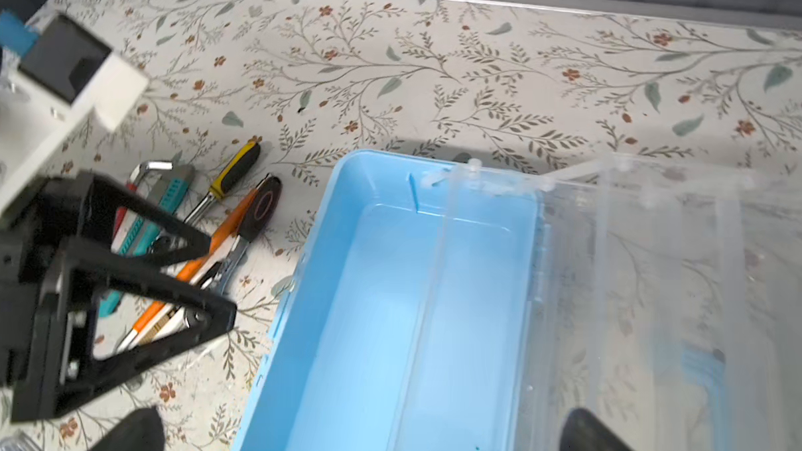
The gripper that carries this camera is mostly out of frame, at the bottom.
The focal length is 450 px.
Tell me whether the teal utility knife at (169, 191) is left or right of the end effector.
left
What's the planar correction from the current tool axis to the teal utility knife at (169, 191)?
left by 19.1 centimeters, down by 12.7 centimeters
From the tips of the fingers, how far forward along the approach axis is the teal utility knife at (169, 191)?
34.3 centimeters
